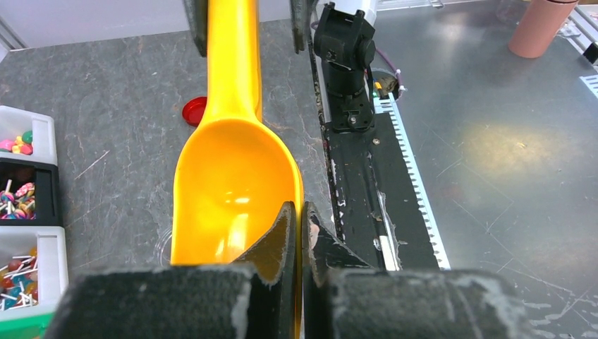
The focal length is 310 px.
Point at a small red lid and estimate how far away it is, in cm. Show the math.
Position in the image: (194, 109)
Edges: (189, 124), (197, 97)
Span in the image = √((197 - 189)² + (124 - 97)²) = 28 px
Actual span ≈ 5.4 cm
Depth = focal length × actual span / span in the image = 310 × 5.4 / 28 = 59.8 cm
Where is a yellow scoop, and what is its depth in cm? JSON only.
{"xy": [238, 176], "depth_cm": 15.5}
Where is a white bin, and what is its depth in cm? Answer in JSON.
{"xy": [19, 120], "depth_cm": 50.7}
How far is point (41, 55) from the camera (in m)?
0.70
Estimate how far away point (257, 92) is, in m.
0.14
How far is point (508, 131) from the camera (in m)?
0.49
